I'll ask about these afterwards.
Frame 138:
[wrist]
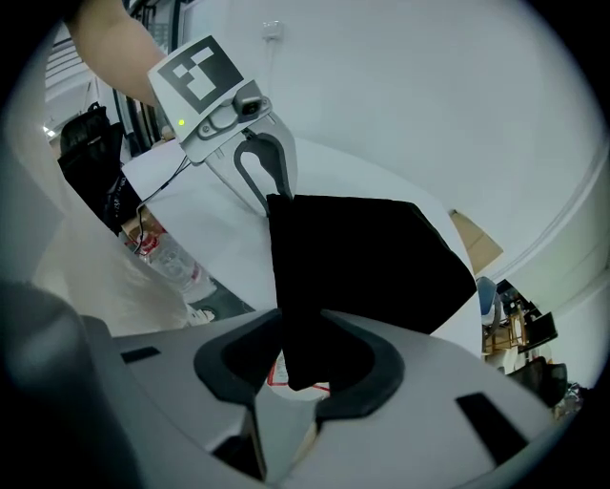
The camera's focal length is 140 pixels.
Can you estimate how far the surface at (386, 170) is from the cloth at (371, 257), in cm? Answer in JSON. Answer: {"answer_cm": 47.8}
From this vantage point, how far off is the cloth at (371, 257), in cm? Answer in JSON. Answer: {"answer_cm": 18.2}
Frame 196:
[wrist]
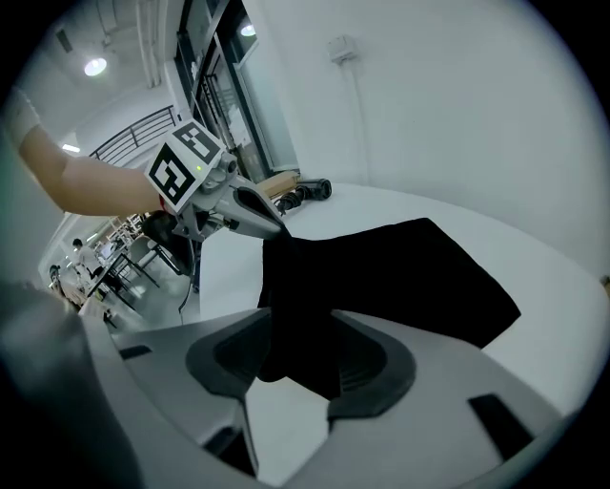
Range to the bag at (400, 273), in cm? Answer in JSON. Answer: {"answer_cm": 19.1}
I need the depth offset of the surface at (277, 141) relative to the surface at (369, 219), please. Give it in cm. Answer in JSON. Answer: {"answer_cm": 92.2}
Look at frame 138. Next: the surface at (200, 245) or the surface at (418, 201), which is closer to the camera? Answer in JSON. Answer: {"answer": "surface at (200, 245)"}
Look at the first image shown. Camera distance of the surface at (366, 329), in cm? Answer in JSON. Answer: {"answer_cm": 7.1}
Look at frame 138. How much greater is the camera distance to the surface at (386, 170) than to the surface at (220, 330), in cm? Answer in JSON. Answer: {"answer_cm": 41.1}
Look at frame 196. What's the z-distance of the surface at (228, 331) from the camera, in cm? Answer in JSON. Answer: {"answer_cm": 5.8}
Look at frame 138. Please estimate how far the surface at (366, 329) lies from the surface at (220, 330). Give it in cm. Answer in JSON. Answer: {"answer_cm": 8.3}
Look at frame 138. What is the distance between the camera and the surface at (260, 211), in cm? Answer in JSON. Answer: {"answer_cm": 16.9}
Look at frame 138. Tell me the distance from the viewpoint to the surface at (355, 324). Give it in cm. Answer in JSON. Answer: {"answer_cm": 7.9}
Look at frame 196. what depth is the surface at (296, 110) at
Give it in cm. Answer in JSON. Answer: {"answer_cm": 52.2}
